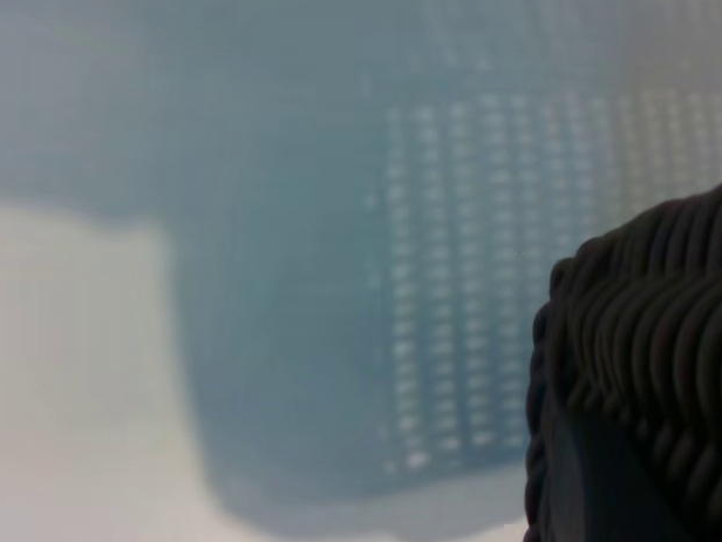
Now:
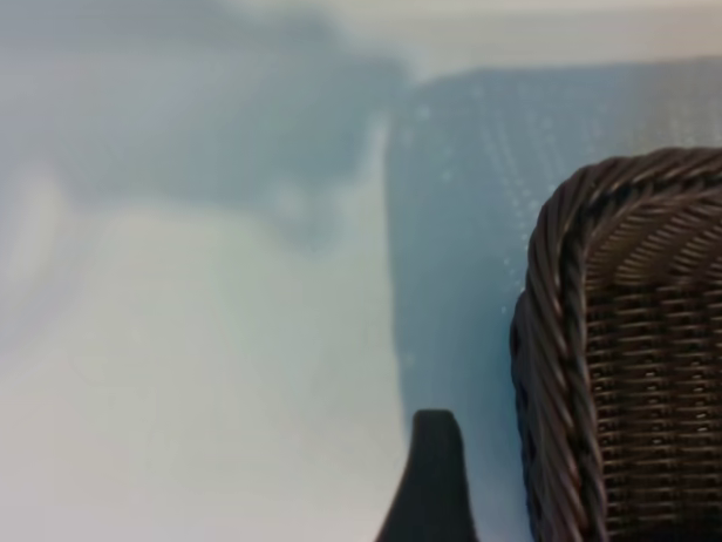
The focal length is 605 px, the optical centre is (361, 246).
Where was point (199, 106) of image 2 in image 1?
out of view
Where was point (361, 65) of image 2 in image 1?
out of view
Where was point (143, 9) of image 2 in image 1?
out of view
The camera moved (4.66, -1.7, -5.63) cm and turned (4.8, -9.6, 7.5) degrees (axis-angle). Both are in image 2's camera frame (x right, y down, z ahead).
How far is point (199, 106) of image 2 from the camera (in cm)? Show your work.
Match in image 1: out of view, so can't triangulate
Estimated depth ≈ 34.9 cm
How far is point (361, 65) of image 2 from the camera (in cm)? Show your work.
Match in image 1: out of view, so can't triangulate
Estimated depth ≈ 36.0 cm
